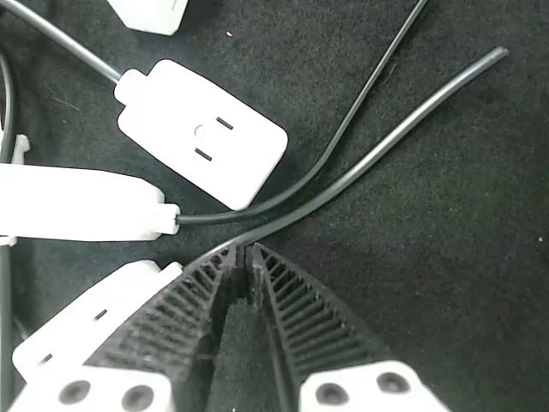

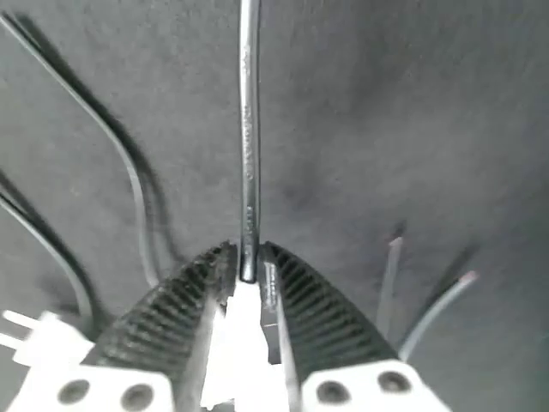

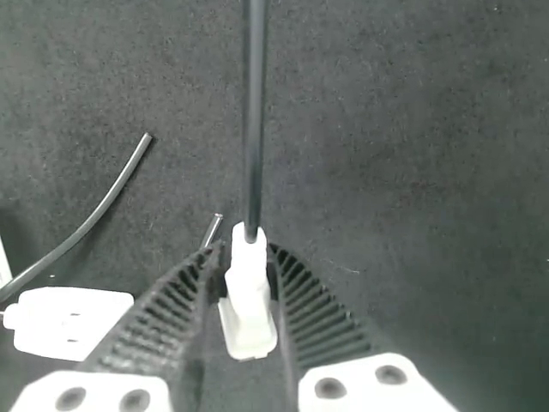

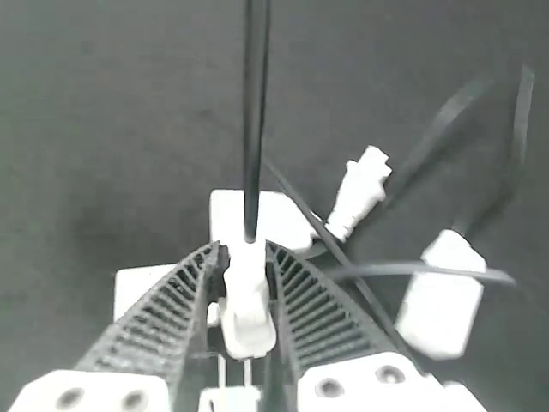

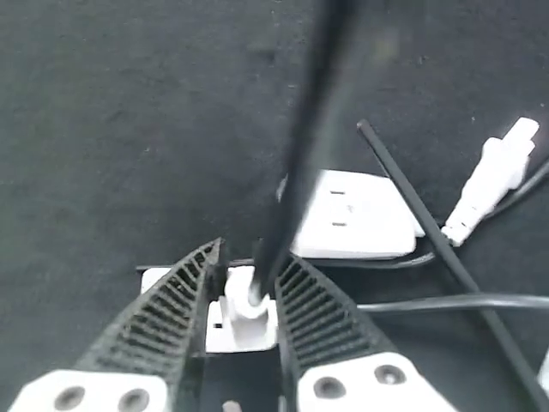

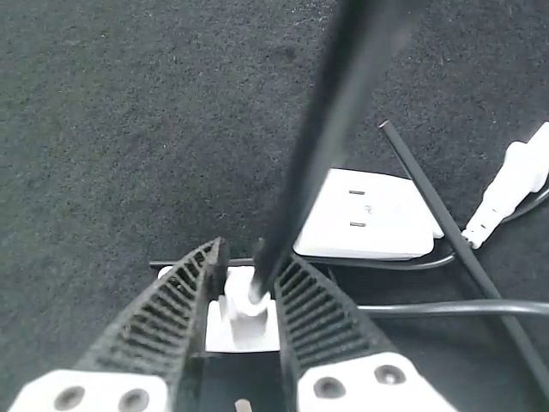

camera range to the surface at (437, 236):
14.2 cm
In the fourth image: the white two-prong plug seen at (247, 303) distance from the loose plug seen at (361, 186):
11.5 cm
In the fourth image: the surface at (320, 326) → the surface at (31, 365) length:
19.3 cm
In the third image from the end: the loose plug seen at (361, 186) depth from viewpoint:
20.9 cm
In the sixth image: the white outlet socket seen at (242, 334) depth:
11.7 cm
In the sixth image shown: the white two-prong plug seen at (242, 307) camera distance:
11.0 cm
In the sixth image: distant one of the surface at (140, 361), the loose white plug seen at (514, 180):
the loose white plug seen at (514, 180)
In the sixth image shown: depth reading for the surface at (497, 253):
14.8 cm
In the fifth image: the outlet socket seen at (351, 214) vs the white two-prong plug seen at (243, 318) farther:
the outlet socket
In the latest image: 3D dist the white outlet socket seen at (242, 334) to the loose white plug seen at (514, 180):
10.8 cm
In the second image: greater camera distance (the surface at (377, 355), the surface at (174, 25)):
the surface at (174, 25)
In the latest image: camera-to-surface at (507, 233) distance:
15.0 cm
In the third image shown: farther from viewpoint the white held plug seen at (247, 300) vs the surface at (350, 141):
the surface at (350, 141)
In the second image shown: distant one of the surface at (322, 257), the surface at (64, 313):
the surface at (64, 313)
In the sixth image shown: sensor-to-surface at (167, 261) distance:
16.5 cm
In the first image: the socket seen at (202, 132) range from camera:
12.1 cm
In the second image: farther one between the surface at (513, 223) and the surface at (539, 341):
the surface at (539, 341)
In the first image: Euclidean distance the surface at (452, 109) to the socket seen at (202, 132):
8.6 cm
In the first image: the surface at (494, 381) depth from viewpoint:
12.8 cm
